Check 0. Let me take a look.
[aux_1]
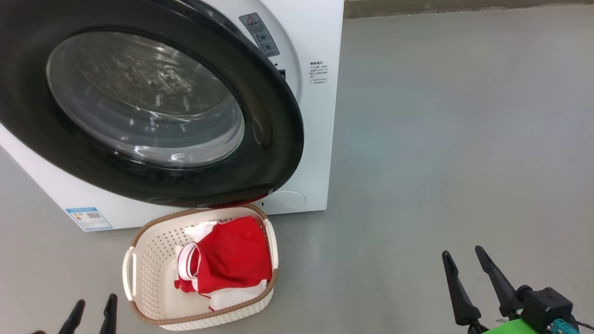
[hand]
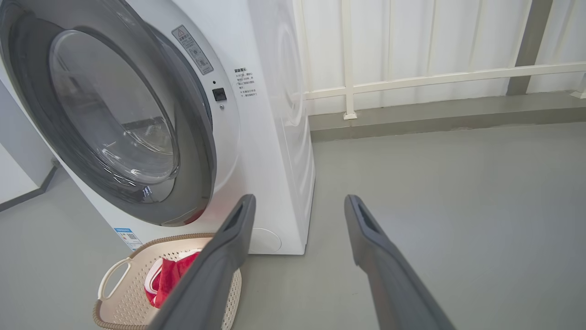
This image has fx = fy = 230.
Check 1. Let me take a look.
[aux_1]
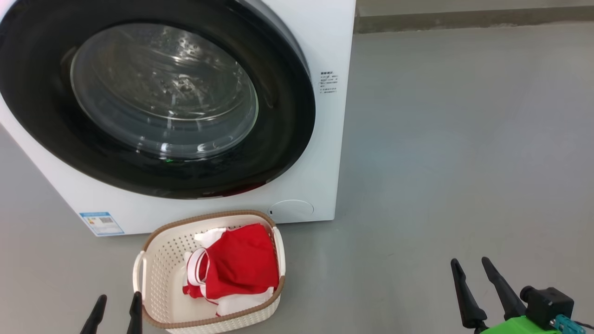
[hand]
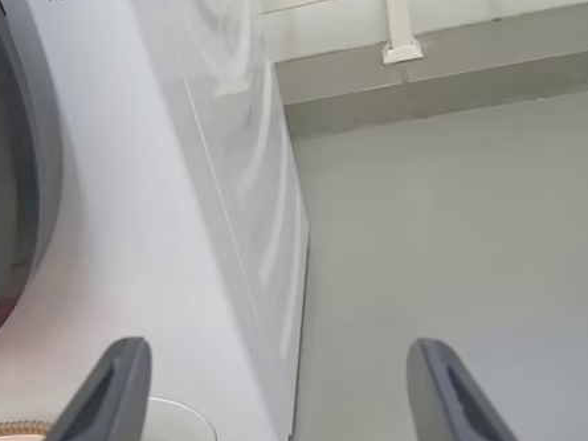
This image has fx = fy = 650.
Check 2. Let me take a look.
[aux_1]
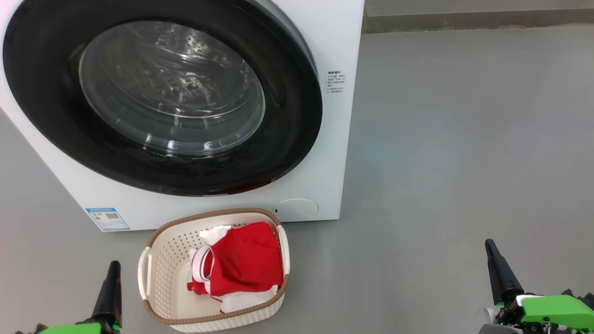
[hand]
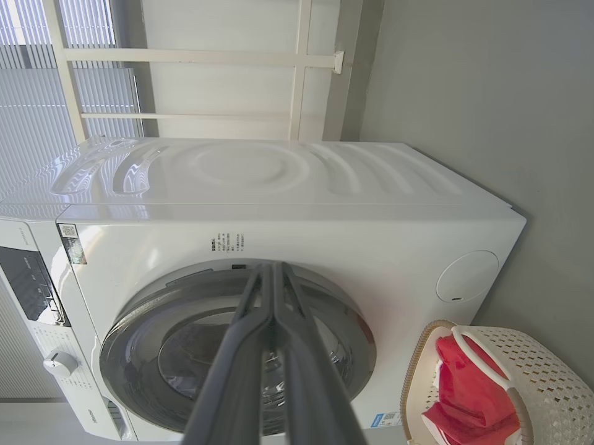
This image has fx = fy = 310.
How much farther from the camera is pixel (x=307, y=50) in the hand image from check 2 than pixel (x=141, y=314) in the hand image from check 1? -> 52.0 cm.
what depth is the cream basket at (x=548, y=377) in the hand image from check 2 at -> Roughly 37.4 cm.
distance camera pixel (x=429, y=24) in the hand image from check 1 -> Roughly 118.2 cm.
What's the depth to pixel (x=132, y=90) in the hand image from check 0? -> Roughly 41.8 cm.
